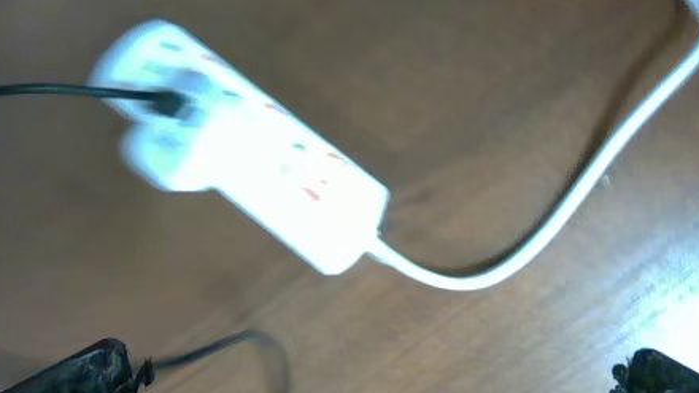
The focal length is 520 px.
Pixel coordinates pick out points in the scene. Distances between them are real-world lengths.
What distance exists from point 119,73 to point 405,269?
0.830 ft

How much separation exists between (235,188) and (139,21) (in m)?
0.16

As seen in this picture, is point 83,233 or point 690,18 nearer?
point 690,18

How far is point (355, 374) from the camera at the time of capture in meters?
0.36

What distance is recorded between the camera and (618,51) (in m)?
0.35

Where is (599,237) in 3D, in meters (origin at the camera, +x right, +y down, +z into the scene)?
(0.172, 0.028, 0.343)

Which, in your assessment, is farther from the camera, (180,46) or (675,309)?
(180,46)

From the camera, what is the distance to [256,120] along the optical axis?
1.145ft

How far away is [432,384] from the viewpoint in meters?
0.35

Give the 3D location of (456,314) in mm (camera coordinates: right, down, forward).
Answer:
(75, 81, 355)

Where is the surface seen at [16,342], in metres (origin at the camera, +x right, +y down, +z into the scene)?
(-0.247, 0.109, 0.401)

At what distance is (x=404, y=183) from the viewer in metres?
0.36

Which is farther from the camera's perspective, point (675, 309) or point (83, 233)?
point (83, 233)

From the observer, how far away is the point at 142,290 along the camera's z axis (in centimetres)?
38.9

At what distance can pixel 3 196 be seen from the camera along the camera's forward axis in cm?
41.0

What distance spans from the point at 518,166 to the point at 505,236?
0.05 metres

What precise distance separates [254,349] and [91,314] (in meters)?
0.13

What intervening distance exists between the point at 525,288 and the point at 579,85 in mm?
147

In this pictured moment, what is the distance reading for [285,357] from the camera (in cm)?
37.1

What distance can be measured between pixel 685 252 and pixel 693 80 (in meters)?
0.12

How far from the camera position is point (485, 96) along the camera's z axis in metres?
0.36
